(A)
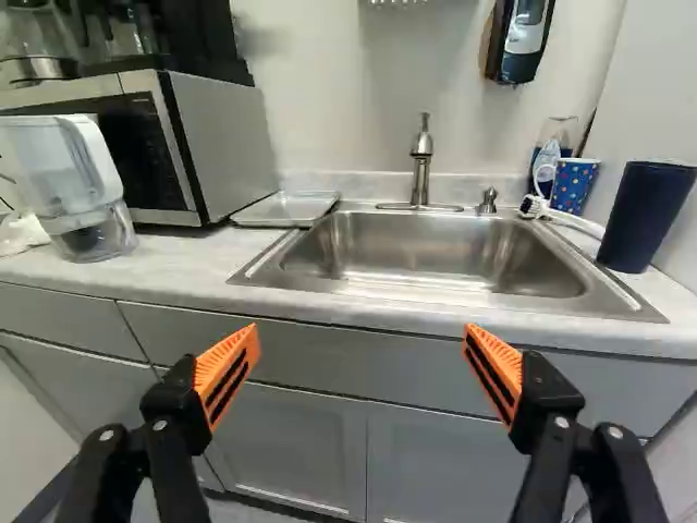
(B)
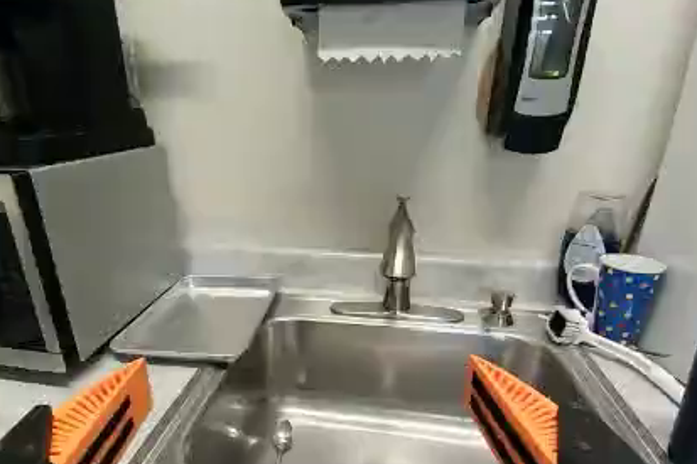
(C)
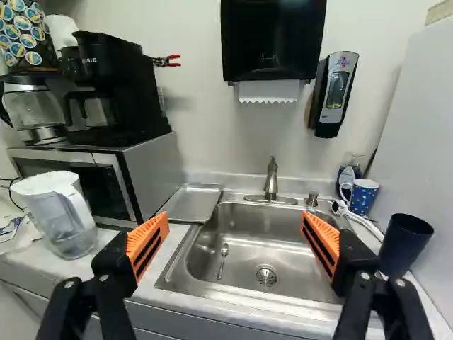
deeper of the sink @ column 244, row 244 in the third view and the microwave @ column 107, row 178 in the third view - the sink
